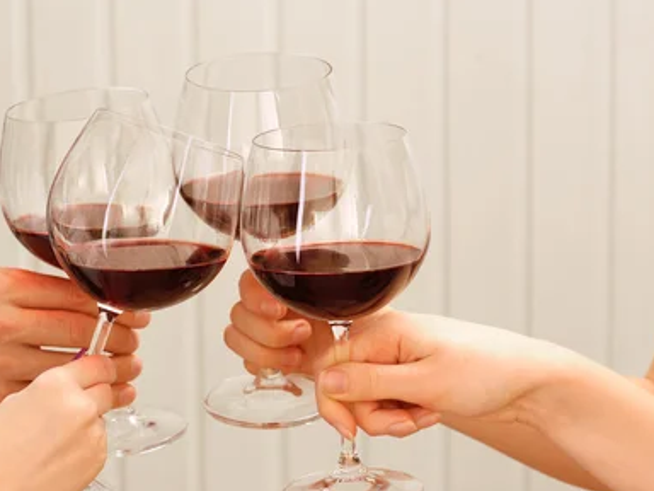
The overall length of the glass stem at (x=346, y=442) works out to 0.078 m.
